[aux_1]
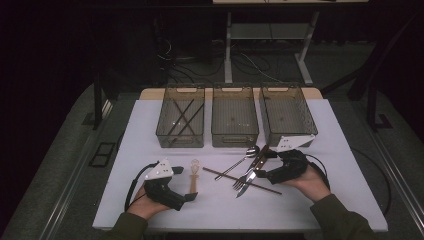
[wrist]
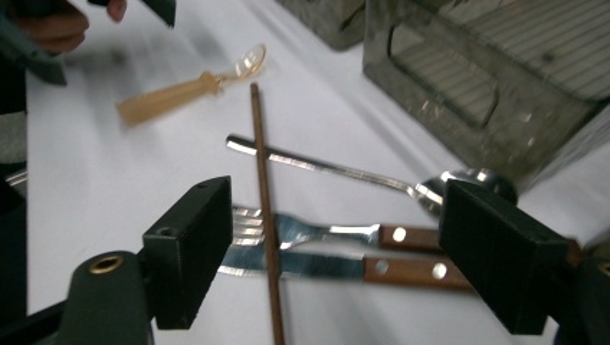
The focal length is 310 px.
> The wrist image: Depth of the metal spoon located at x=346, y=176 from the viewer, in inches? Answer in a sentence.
The range from the camera to the metal spoon located at x=346, y=176 is 7.8 inches.
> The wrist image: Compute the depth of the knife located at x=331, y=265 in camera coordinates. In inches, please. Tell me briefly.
The depth of the knife located at x=331, y=265 is 6.4 inches.
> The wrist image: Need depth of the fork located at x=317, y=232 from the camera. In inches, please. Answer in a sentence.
Judging by eye, the fork located at x=317, y=232 is 6.9 inches from the camera.
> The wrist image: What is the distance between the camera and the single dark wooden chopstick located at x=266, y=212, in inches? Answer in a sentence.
Seen from the camera, the single dark wooden chopstick located at x=266, y=212 lies at a depth of 7.3 inches.
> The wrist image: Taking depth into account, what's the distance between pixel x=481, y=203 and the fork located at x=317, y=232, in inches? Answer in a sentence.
The distance from pixel x=481, y=203 to the fork located at x=317, y=232 is 4.2 inches.
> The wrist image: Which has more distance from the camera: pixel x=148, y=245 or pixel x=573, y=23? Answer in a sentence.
When pixel x=573, y=23 and pixel x=148, y=245 are compared by camera distance, the farther is pixel x=573, y=23.
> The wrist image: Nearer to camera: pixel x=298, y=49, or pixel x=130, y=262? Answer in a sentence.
Of pixel x=298, y=49 and pixel x=130, y=262, nearest the camera position is pixel x=130, y=262.
